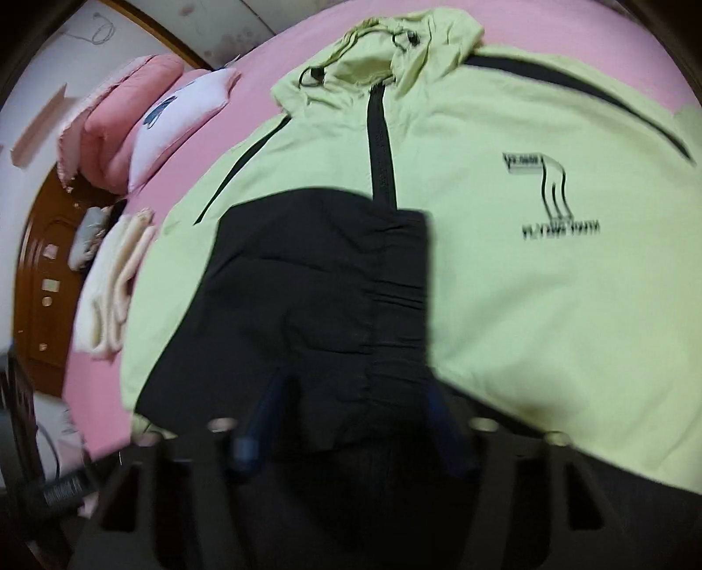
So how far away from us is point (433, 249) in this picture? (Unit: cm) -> roughly 13.8 cm
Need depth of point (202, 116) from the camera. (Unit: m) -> roughly 0.467 m
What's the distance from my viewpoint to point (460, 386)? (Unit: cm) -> roughly 11.6 cm
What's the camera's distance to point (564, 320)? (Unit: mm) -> roughly 98 mm
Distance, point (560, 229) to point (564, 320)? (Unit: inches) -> roughly 1.9 in
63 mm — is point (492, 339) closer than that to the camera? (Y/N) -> N
